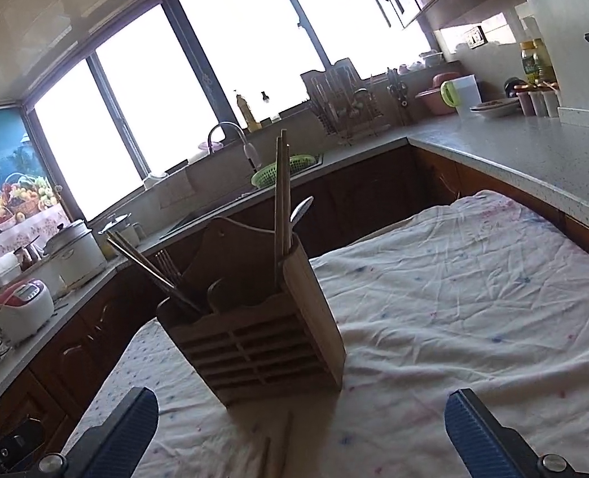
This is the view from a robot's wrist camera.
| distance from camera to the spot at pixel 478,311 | 11.8 in |
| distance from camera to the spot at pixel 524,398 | 7.4 in |
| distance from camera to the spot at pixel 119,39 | 66.9 in |
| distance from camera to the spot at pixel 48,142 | 75.5 in |
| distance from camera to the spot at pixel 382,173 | 48.0 in |
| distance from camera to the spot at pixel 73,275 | 55.5 in |
